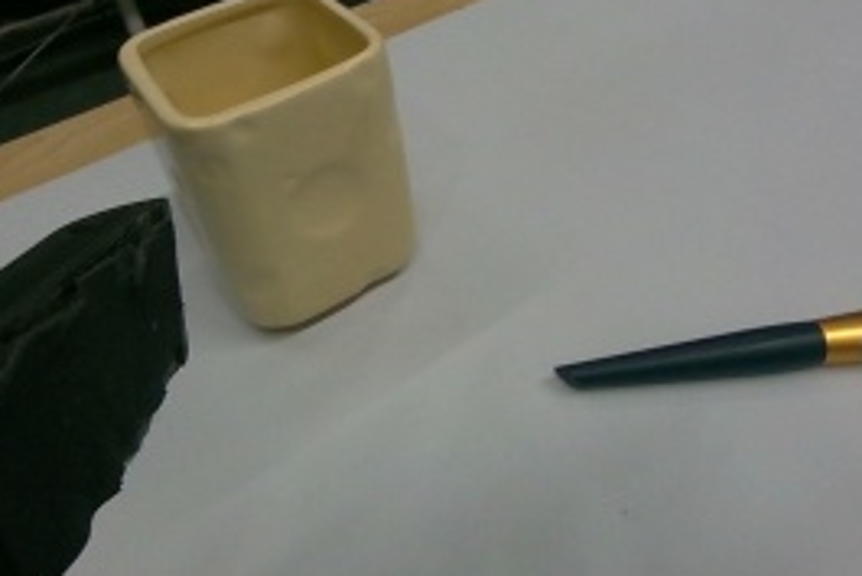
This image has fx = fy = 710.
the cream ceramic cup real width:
8.0 centimeters.
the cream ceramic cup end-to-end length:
12.9 centimeters.
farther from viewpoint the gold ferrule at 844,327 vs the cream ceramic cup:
The cream ceramic cup.
